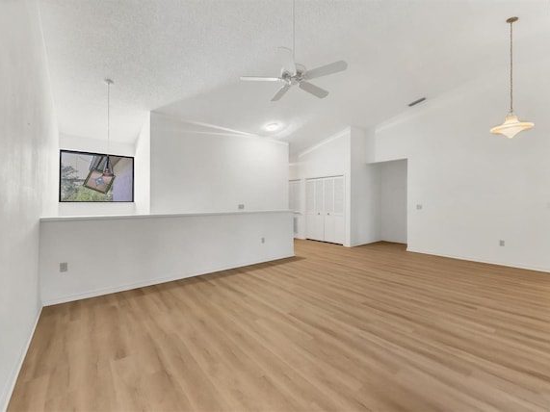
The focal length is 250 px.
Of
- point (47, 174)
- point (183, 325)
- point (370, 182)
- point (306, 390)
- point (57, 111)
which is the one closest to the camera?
point (306, 390)

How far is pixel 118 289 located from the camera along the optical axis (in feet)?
10.8

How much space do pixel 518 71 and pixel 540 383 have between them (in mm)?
5556

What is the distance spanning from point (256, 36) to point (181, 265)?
11.1 ft

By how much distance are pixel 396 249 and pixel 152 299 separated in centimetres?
569

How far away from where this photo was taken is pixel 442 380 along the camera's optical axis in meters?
1.66

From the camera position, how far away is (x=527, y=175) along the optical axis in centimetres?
462

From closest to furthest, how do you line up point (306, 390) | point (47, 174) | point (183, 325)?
point (306, 390) → point (183, 325) → point (47, 174)

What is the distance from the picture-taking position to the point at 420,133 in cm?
606

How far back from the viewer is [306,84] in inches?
124

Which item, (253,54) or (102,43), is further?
(253,54)

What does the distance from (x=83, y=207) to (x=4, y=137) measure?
579 cm

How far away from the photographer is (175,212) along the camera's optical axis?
5147 mm

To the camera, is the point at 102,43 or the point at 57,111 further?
the point at 57,111

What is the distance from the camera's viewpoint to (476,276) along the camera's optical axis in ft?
13.3

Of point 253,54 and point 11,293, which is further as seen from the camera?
point 253,54

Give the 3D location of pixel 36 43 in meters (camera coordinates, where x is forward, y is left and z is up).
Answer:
(2.38, 2.31, 1.57)

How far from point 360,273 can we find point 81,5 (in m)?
4.84

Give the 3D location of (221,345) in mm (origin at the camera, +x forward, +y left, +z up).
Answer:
(2052, 448, -1153)

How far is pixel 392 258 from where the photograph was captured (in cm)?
537

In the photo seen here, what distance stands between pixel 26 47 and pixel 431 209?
7015 millimetres

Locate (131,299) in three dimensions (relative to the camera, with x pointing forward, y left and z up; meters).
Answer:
(3.01, 1.75, -1.14)

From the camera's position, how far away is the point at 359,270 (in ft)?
14.4
